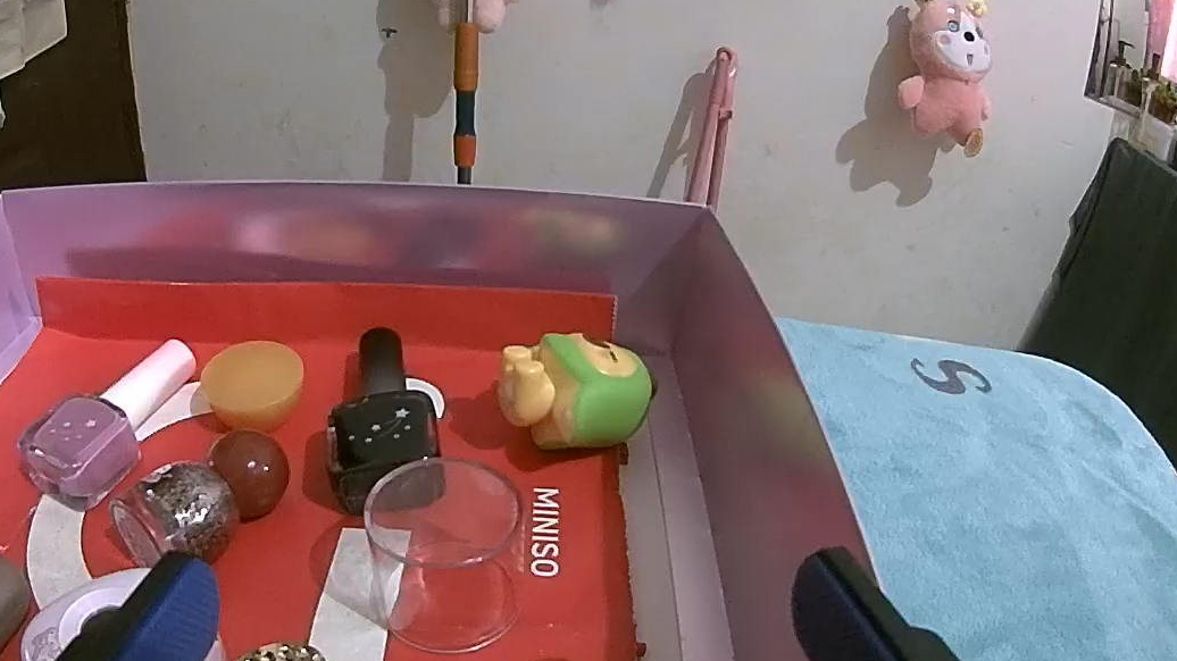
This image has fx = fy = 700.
the green-and-yellow toy at x=579, y=391_width: 4.8 centimeters
the green-and-yellow toy at x=579, y=391 distance to camera: 20.7 centimeters
the black bottle distance from lens: 20.6 centimeters
